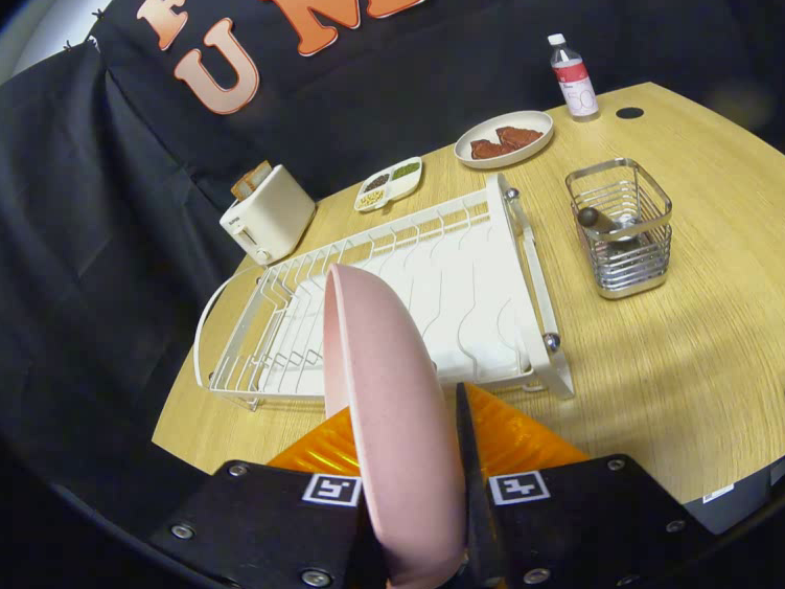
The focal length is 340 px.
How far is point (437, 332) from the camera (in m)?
0.343
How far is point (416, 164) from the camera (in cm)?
69.0
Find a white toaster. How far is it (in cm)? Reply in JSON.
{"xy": [267, 216], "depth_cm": 62.6}
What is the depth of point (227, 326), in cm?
61.2
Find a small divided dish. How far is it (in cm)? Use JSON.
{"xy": [390, 183], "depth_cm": 68.5}
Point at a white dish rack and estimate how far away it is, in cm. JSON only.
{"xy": [467, 285], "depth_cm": 36.9}
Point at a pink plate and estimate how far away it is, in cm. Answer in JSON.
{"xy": [387, 400], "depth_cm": 8.8}
